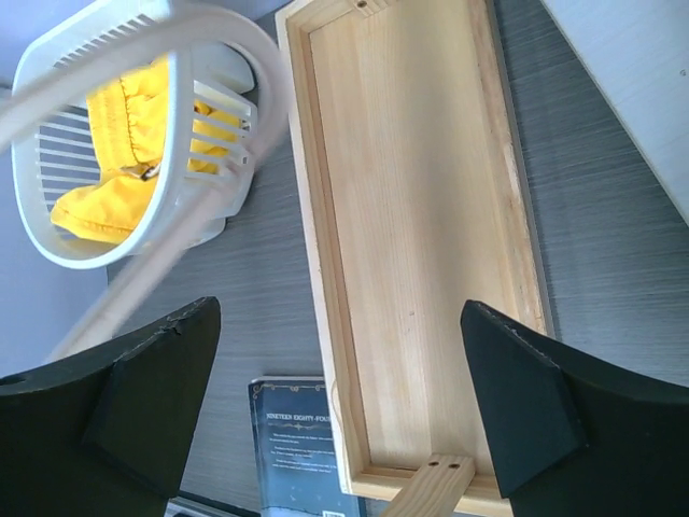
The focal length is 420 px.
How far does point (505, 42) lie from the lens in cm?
41.7

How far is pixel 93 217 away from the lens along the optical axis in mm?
585

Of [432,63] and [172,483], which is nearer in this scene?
[172,483]

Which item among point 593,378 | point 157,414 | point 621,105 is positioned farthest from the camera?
point 621,105

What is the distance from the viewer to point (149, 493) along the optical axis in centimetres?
9.9

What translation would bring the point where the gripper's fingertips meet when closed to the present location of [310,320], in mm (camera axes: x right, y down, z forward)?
(-43, 63, 399)

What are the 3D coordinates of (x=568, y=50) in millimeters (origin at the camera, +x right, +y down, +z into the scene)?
(206, -192, 386)

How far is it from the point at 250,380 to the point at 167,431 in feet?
1.717

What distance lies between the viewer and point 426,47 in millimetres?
455

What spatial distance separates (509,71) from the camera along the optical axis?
0.415 meters

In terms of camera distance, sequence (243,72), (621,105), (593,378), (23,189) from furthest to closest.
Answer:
(23,189)
(243,72)
(621,105)
(593,378)

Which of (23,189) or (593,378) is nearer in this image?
(593,378)

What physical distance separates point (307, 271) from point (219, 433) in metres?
0.305

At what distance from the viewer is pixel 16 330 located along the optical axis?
704 mm

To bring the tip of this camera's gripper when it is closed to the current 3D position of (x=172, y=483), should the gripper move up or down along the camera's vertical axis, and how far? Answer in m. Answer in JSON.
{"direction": "down", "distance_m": 0.042}

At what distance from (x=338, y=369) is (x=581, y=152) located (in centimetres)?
32.8

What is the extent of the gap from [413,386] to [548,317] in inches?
6.49

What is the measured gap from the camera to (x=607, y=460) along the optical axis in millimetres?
67

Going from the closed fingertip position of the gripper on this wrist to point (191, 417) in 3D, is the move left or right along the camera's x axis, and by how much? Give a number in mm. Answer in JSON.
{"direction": "left", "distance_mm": 43}

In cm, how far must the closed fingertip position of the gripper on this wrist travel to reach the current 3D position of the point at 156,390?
6.6

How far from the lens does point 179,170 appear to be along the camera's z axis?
462mm

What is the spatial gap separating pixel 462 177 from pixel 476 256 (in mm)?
84

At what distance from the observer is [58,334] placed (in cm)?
75.7

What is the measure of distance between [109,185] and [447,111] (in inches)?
18.12

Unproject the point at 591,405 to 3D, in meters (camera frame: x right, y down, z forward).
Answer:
(0.042, 0.025, 0.071)

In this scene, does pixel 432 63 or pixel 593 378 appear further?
pixel 432 63

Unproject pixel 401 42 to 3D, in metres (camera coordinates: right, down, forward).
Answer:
(0.062, -0.242, 0.471)
